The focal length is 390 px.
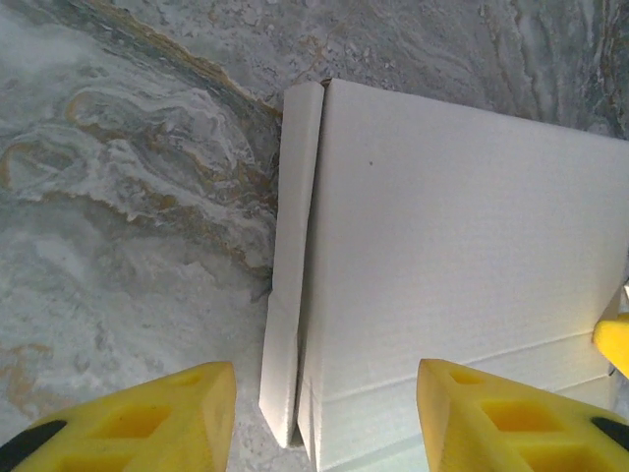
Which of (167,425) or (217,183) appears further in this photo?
(217,183)

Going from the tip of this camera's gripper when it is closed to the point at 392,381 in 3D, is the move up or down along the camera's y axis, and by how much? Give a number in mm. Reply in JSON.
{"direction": "down", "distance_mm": 19}

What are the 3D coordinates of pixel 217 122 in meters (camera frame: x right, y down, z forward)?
(-0.036, -0.040, 0.136)

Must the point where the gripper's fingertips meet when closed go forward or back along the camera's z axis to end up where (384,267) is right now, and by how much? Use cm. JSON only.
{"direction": "forward", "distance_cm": 4.0}

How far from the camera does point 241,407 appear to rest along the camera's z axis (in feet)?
0.535

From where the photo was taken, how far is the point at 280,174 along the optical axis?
0.147 metres

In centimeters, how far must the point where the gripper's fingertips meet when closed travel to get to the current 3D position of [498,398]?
3.9

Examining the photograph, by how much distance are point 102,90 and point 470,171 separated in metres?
0.128

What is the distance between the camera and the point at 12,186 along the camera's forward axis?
0.114 metres

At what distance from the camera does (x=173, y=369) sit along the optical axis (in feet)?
0.481

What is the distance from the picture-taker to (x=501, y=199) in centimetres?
15.4

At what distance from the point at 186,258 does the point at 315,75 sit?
8.5 cm

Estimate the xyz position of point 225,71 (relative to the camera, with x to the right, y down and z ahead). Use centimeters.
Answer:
(-3.3, -5.8, 13.4)

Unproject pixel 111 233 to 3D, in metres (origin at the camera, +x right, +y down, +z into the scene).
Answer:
(-0.070, -0.001, 0.128)

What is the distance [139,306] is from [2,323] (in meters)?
0.039

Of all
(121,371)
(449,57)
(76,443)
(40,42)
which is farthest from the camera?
(449,57)

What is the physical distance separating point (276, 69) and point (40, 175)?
8.6 centimetres

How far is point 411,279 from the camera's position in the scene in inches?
5.48

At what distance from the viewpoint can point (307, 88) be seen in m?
0.120

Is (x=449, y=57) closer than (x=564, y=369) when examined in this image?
Yes

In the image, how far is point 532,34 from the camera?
7.75 inches

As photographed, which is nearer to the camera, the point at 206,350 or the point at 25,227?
the point at 25,227

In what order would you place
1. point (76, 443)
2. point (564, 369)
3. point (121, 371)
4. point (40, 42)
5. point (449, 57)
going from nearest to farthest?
point (76, 443), point (40, 42), point (121, 371), point (449, 57), point (564, 369)

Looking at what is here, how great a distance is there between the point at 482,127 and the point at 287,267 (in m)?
0.089

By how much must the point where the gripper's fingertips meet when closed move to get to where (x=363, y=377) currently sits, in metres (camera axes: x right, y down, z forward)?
(0.014, 0.015, 0.045)

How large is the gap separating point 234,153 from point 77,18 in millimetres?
60

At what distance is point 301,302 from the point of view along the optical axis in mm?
133
